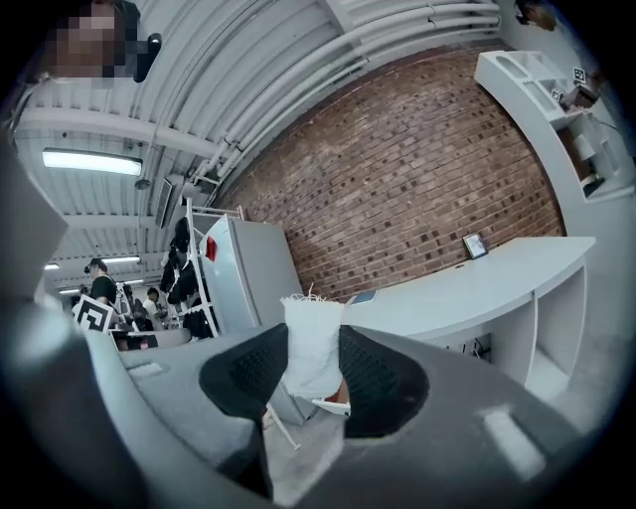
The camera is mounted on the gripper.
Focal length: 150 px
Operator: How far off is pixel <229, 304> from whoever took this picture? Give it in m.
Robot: 0.871 metres
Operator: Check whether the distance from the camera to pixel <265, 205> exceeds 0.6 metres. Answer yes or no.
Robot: Yes
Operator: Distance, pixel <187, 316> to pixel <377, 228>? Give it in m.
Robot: 1.842 metres
